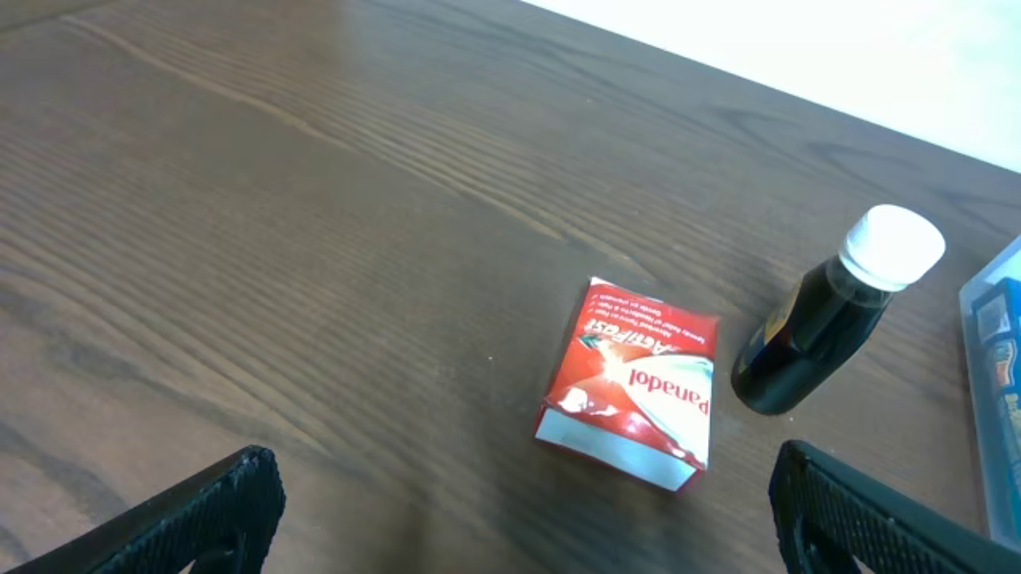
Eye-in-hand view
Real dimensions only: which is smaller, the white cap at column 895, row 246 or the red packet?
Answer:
the white cap
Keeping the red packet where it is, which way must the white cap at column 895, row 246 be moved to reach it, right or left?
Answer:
left
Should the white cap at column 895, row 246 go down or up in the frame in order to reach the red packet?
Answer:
down
